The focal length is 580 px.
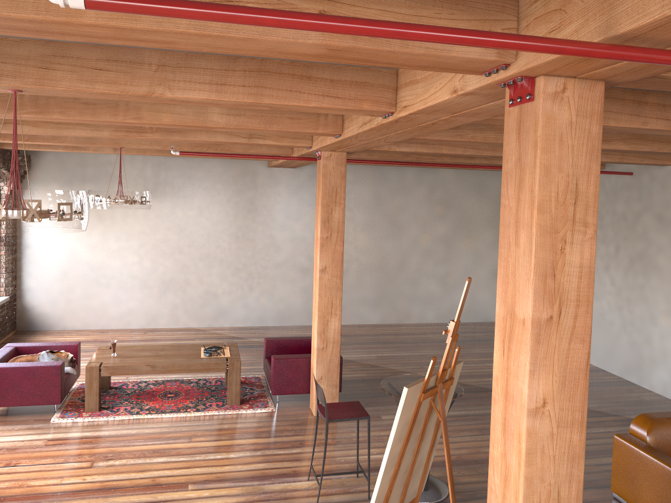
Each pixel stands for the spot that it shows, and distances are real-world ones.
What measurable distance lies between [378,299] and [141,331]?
459 centimetres

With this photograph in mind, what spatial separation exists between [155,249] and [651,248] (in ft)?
26.9

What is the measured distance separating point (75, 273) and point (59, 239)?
26.5 inches

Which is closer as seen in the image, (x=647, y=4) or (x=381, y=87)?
(x=647, y=4)

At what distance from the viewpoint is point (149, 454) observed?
566 cm

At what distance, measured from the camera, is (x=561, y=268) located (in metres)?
2.38

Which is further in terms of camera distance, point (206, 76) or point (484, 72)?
point (206, 76)

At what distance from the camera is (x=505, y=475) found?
8.31ft

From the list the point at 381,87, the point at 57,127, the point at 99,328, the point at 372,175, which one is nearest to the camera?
the point at 381,87

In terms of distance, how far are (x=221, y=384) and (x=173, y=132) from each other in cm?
346

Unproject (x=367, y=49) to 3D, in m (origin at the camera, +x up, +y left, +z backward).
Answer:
(0.66, -0.12, -2.17)

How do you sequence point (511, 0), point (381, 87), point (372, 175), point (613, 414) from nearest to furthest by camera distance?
point (511, 0) < point (381, 87) < point (613, 414) < point (372, 175)

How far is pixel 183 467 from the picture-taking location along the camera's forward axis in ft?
17.7

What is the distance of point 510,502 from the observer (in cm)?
249

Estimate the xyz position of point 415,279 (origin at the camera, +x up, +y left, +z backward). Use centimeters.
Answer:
(-114, -165, -1193)

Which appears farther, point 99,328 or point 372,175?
point 372,175

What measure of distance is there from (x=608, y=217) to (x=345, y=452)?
574cm

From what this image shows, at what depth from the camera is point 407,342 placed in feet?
33.9

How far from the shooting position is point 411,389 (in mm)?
3137

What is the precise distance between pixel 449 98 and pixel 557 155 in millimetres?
758

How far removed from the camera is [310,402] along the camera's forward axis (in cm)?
700

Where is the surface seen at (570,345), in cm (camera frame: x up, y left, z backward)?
(-50, -98, -241)

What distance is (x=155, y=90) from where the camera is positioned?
3.39 meters
